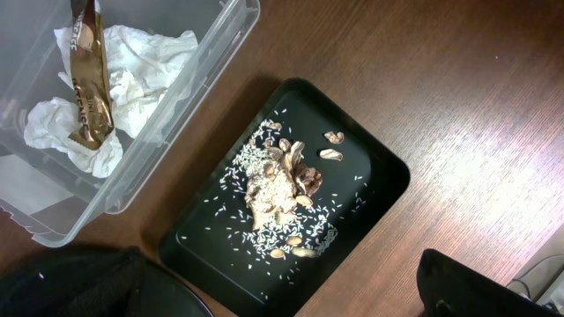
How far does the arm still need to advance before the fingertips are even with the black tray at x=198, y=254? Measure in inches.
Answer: Approximately 8.6 in.
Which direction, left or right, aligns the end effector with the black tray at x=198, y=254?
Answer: It's left for the black tray at x=198, y=254.
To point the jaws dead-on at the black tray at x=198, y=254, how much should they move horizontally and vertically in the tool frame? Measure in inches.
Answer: It's 4.3 in left and 8.0 in down in the gripper's frame.
